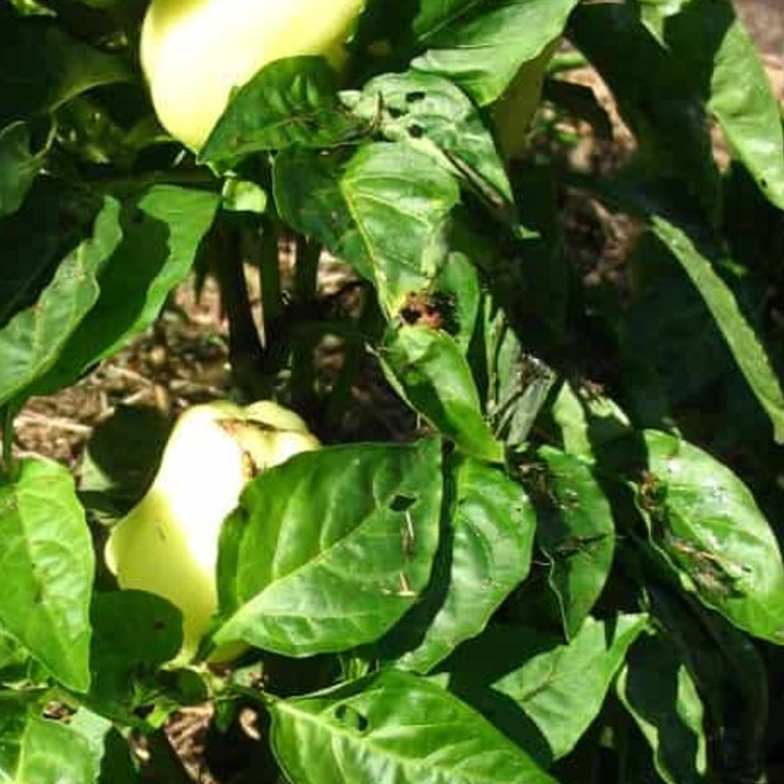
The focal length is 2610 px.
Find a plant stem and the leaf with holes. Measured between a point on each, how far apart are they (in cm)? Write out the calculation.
Plant stem: pixel (238, 313), depth ≈ 86.8 cm
Leaf with holes: pixel (406, 760), depth ≈ 74.5 cm
Difference across the image ≈ 15.2 cm
Depth difference = 86.8 - 74.5 = 12.3 cm
Distance = sqrt(difference across the image^2 + depth difference^2) = sqrt(15.2^2 + 12.3^2) = 19.6 cm
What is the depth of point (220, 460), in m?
0.79
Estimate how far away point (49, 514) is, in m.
0.73
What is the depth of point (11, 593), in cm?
72.4
